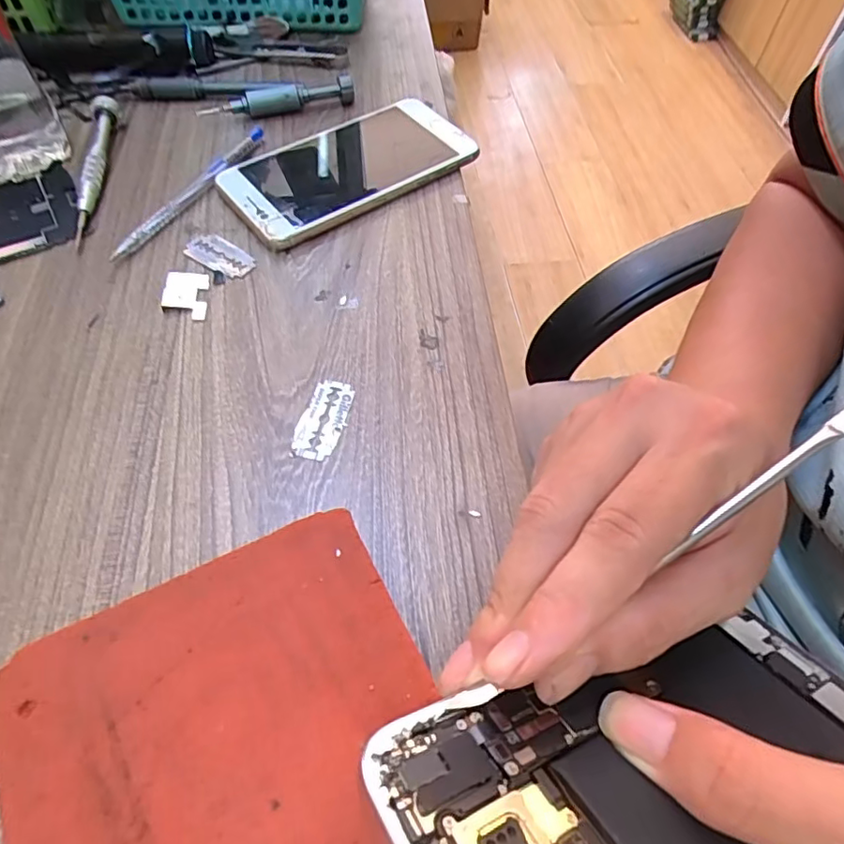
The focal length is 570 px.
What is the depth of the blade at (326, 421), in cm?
26.3
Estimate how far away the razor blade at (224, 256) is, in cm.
32.0
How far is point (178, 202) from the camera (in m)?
0.340
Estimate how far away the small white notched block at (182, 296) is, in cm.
30.2
